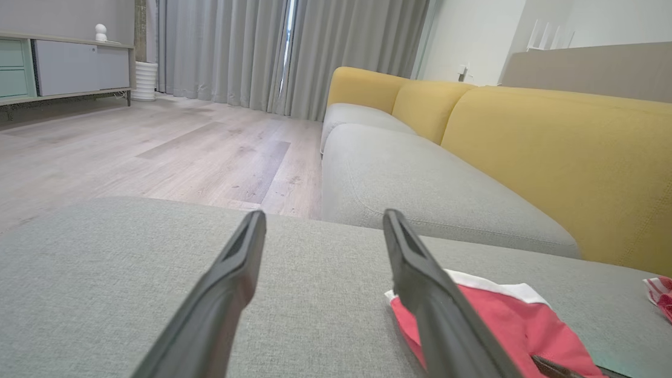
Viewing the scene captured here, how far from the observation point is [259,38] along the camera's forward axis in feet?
10.821

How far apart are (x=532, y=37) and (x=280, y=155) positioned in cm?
159.6

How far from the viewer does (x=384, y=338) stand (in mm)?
241

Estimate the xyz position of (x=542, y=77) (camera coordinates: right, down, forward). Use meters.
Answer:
(0.978, -0.529, 1.431)

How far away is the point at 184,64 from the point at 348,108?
90.02 inches

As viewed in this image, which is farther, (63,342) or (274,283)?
(274,283)

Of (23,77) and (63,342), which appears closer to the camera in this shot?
(63,342)

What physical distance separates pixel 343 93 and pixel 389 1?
4.467ft

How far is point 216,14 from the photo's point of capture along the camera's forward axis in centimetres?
318.4

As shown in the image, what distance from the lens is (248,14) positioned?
3.208m

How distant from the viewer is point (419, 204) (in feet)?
2.122

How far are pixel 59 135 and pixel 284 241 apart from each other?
1.910 m

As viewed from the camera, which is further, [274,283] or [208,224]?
[208,224]

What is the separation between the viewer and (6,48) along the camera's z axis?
1.337 m

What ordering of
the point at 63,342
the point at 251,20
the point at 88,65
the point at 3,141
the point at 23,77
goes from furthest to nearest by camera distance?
1. the point at 251,20
2. the point at 88,65
3. the point at 23,77
4. the point at 3,141
5. the point at 63,342

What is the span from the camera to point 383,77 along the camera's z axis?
8.895 feet

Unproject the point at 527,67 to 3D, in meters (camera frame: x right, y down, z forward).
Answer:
(0.984, -0.628, 1.554)

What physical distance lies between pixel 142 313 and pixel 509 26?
216.3 centimetres

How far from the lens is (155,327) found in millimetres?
209

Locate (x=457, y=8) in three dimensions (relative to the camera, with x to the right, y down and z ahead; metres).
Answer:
(1.017, -1.518, 2.517)

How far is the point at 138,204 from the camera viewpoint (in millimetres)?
392

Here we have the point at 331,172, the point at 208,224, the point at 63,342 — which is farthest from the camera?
the point at 331,172

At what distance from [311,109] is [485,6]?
2050 millimetres
